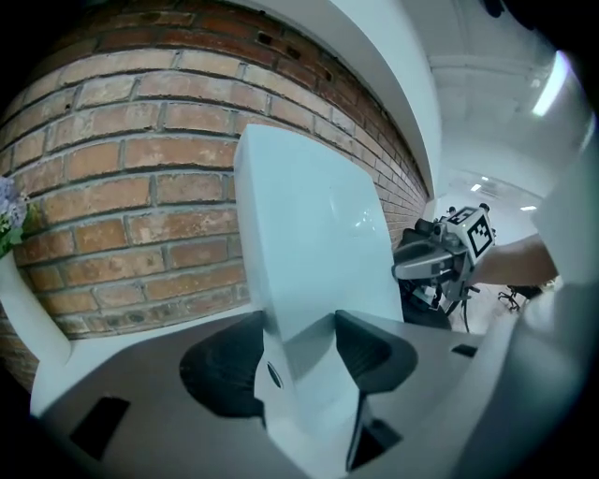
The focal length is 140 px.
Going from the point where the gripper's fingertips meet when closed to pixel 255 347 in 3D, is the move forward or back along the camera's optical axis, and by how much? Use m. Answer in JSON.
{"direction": "back", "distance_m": 0.033}

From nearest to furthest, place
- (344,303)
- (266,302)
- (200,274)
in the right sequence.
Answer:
(266,302) → (344,303) → (200,274)

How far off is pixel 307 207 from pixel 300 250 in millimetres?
34

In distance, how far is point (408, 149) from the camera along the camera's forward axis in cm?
75.0

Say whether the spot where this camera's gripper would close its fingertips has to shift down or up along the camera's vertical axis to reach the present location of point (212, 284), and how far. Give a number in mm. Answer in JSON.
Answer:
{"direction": "down", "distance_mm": 45}

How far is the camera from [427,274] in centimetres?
17.7

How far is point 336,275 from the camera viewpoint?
10.9cm

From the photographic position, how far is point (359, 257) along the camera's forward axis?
12.7 cm

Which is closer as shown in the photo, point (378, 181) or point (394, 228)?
point (378, 181)

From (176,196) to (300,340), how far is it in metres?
0.268

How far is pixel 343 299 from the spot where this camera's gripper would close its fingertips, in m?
0.029

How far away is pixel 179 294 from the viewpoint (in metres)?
0.226

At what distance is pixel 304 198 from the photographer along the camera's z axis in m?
0.108

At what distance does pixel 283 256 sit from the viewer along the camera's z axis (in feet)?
0.305

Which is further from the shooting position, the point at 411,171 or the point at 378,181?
the point at 411,171

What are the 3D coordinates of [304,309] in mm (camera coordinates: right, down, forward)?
(3, 49, 94)

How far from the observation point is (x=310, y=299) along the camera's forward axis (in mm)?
96

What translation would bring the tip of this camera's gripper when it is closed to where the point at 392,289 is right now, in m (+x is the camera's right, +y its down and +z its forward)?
(0.110, 0.011, 0.047)

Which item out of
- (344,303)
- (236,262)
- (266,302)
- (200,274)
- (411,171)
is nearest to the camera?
(266,302)

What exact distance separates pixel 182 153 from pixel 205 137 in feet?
0.155

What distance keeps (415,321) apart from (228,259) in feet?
3.498

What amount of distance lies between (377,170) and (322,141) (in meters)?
0.371

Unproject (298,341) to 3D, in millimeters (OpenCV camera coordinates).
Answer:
(-1, 71, 85)

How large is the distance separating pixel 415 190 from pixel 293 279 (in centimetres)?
169.7

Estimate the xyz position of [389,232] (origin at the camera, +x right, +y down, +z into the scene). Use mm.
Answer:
(649, -50, 923)

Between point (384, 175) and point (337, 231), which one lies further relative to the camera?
point (384, 175)

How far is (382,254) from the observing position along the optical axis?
0.500 feet
